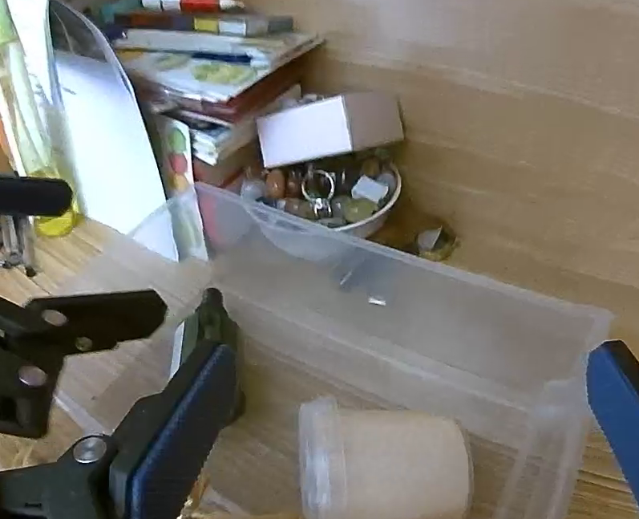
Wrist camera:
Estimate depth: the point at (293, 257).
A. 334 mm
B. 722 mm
A.
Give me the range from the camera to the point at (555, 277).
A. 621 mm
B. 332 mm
B.
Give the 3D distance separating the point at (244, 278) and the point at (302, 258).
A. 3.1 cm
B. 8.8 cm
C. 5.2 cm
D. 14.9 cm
C.
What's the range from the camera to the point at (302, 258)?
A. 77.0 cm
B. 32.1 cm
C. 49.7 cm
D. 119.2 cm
B.
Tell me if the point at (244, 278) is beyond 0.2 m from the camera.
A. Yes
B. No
A.
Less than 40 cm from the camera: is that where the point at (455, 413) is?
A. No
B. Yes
B.
